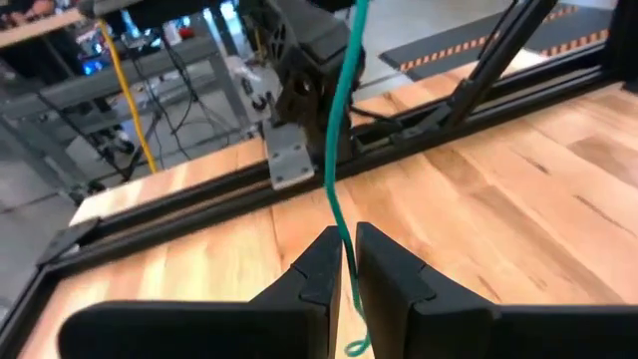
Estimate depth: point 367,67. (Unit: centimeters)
253.9 cm or so.
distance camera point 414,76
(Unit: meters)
Its depth is about 2.206 m.
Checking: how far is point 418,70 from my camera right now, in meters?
The depth is 2.264 m.
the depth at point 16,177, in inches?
Maybe 110.5 in.
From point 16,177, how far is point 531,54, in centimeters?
Estimated: 379.8 cm.
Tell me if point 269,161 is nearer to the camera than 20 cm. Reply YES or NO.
NO
